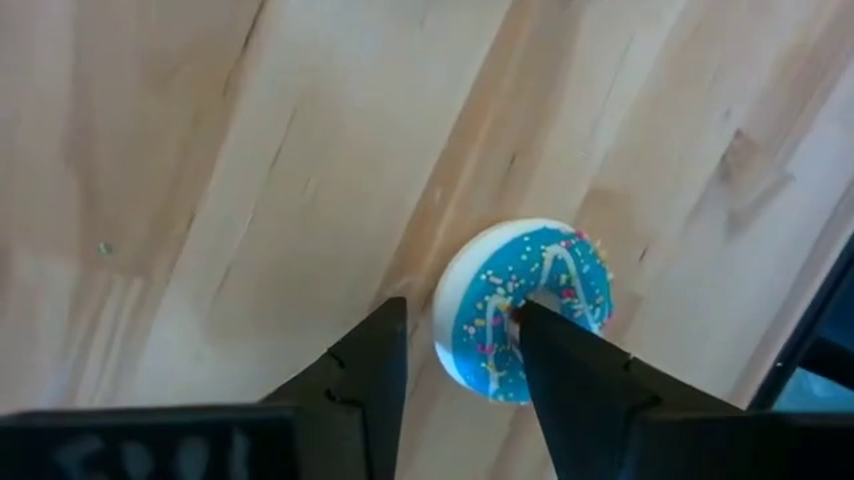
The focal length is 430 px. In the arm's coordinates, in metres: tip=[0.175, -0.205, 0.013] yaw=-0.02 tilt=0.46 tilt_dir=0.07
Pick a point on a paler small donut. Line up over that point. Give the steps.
Paler small donut: pixel (529, 255)
Where the gripper would land: (469, 318)
Gap right in the picture ≈ 0.018 m
Gap up in the picture ≈ 0.013 m
Picture right, in the arm's axes = (cos(yaw), sin(yaw)) = (cos(-0.02), sin(-0.02)) = (1.000, -0.020)
Picture up, in the arm's axes = (-sin(yaw), cos(yaw)) = (0.020, 1.000)
Move = gap right × picture right + gap up × picture up = 0.018 × (1.000, -0.020) + 0.013 × (0.020, 1.000) = (0.018, 0.013) m
New position = tip + move = (0.175, -0.205) + (0.018, 0.013) = (0.193, -0.192) m
Length of the move = √(0.018² + 0.013²) = 0.022 m
Lined up before moving (within 0.02 m)? 0.022 ≥ 0.02, so no
